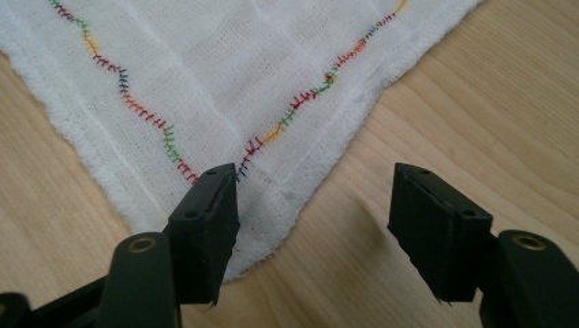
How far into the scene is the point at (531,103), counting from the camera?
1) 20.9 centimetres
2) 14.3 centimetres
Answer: 2) 14.3 centimetres
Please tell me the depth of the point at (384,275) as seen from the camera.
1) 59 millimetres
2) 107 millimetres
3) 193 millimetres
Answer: 2) 107 millimetres
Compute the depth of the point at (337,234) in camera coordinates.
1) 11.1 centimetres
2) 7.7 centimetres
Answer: 1) 11.1 centimetres
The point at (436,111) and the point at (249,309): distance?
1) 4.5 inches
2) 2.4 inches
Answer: 1) 4.5 inches
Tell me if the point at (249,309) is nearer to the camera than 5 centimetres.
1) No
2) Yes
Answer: 1) No
